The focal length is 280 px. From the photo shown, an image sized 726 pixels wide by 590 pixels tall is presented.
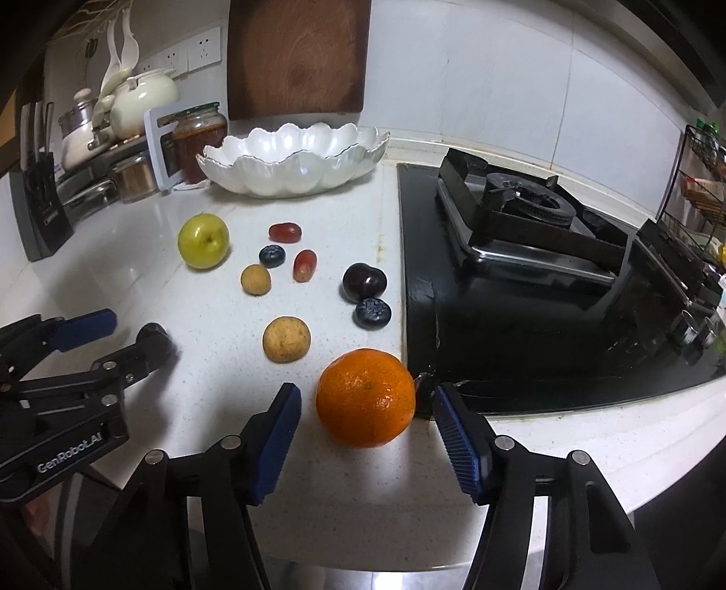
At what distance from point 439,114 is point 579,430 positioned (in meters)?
0.532

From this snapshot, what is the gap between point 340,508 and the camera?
103mm

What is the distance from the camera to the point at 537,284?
215 millimetres

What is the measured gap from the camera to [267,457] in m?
0.072

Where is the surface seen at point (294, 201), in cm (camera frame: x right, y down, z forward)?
(-9.0, -13.7, 32.0)

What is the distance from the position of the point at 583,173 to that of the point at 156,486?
2.504 feet

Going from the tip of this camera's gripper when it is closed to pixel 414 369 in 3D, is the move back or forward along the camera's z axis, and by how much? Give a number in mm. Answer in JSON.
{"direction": "forward", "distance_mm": 21}

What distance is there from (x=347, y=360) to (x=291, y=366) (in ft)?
0.175

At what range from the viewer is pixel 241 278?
191 millimetres

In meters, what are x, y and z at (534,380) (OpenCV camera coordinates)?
(0.103, 0.042, 0.146)

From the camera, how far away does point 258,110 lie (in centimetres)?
40.0

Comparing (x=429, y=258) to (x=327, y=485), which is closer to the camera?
(x=327, y=485)

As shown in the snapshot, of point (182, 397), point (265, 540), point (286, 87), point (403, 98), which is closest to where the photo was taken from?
point (265, 540)

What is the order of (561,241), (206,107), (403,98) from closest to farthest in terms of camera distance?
1. (561,241)
2. (206,107)
3. (403,98)

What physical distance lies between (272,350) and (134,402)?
105mm

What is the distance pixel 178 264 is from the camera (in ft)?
0.741

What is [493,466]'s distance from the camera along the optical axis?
0.065m

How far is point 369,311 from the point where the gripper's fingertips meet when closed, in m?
0.057

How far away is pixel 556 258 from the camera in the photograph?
226 mm

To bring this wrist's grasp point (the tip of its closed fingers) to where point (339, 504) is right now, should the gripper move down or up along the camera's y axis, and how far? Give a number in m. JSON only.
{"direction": "down", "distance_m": 0.050}

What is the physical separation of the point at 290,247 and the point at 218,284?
2.90 inches

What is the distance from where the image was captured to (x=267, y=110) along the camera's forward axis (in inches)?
15.77

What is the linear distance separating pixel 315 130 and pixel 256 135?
0.367 feet

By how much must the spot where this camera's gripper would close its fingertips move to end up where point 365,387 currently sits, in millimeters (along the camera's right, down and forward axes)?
(-2, -7, -21)

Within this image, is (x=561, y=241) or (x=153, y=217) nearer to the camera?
(x=561, y=241)

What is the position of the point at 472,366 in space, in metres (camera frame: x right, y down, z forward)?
(0.061, 0.032, 0.153)

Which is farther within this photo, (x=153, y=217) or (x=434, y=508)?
(x=153, y=217)
